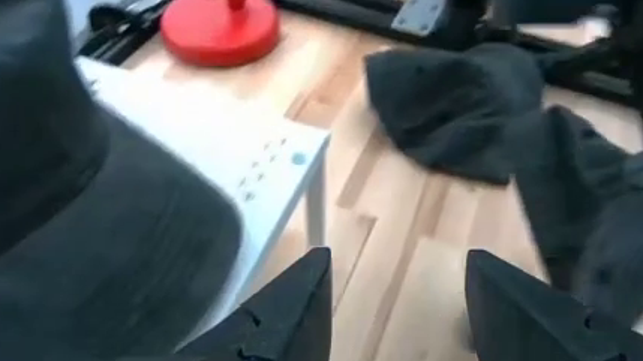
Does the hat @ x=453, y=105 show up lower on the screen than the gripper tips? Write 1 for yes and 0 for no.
0

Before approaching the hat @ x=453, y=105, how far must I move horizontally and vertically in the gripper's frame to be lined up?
right: 8.9 centimeters, down: 4.3 centimeters

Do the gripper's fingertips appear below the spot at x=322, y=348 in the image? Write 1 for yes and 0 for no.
0

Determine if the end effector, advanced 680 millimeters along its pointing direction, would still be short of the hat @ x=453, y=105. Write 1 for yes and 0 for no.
0

